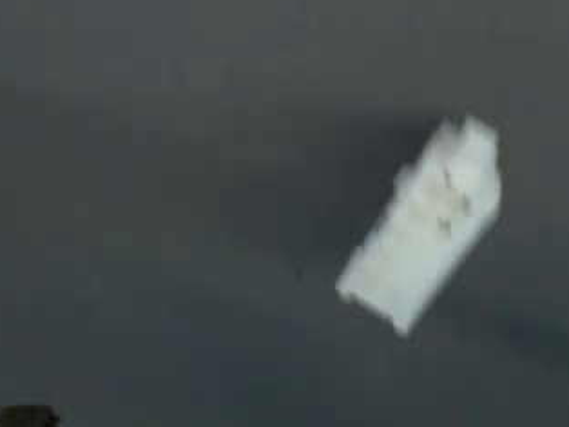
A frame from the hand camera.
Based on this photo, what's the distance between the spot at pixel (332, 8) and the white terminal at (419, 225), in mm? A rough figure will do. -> A string stretched from the spot at pixel (332, 8) to the white terminal at (419, 225) would measure 40 millimeters.
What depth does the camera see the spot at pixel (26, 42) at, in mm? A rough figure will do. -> The camera sees the spot at pixel (26, 42) at a depth of 197 millimeters.
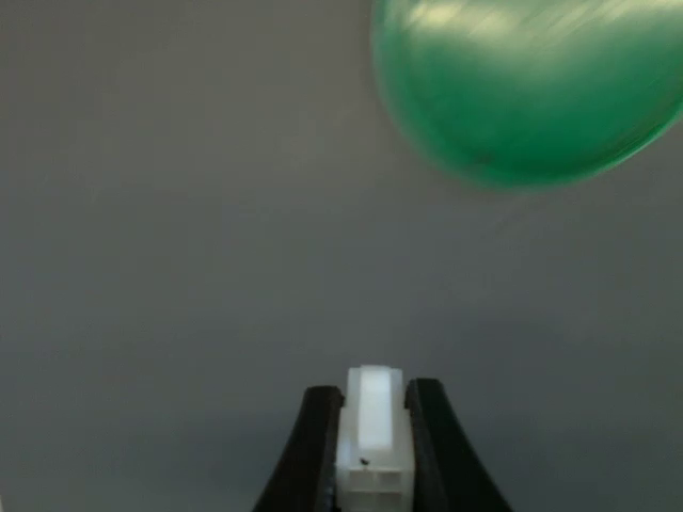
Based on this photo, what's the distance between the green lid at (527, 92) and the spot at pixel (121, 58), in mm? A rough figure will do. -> A string stretched from the green lid at (527, 92) to the spot at pixel (121, 58) would measure 129 millimeters.
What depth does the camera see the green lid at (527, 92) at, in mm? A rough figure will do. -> The camera sees the green lid at (527, 92) at a depth of 184 millimeters.
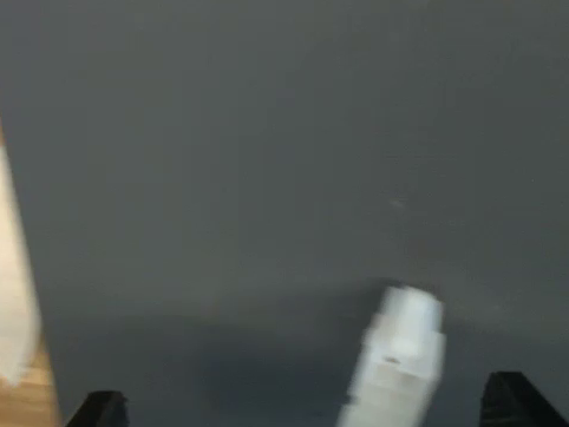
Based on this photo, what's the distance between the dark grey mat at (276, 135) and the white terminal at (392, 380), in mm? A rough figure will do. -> A string stretched from the dark grey mat at (276, 135) to the white terminal at (392, 380) would measure 51 millimeters.
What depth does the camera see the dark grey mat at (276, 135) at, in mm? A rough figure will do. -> The camera sees the dark grey mat at (276, 135) at a depth of 137 millimeters.
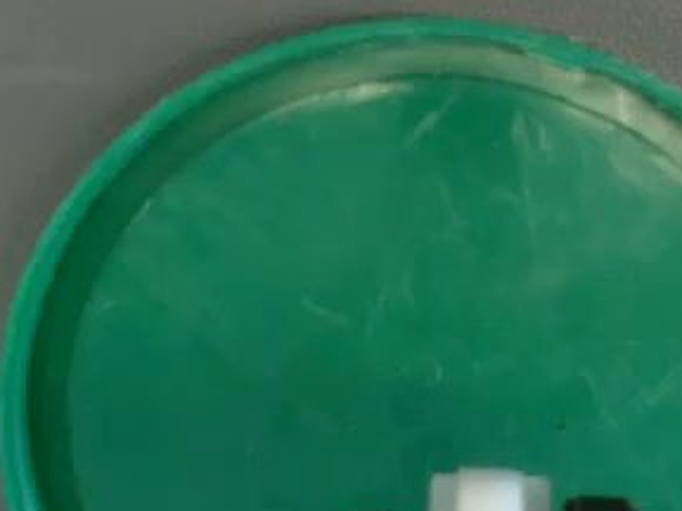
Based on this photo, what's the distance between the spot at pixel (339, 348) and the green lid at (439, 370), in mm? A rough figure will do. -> A string stretched from the spot at pixel (339, 348) to the green lid at (439, 370) would measure 11 millimeters.
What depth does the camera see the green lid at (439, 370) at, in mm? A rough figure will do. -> The camera sees the green lid at (439, 370) at a depth of 152 millimeters.
